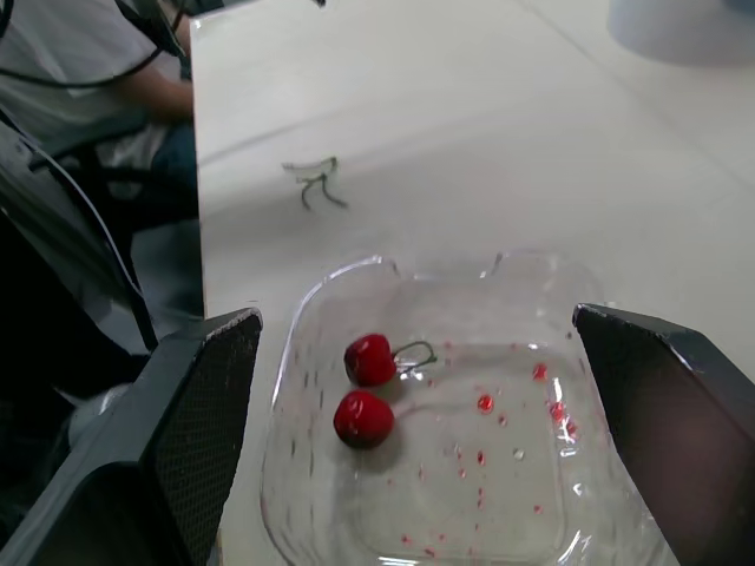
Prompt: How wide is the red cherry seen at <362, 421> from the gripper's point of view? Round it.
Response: 3 cm

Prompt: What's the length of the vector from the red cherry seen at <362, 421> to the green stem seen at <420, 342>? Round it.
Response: 7 cm

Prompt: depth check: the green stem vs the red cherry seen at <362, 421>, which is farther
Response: the green stem

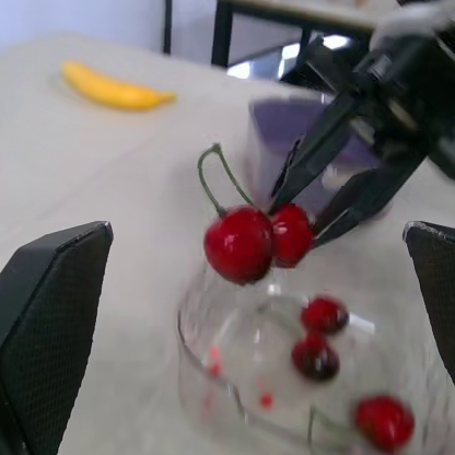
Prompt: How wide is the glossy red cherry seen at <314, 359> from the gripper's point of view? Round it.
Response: 3 cm

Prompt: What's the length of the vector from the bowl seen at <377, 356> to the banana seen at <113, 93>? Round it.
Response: 46 cm

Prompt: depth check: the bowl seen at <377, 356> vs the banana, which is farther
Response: the banana

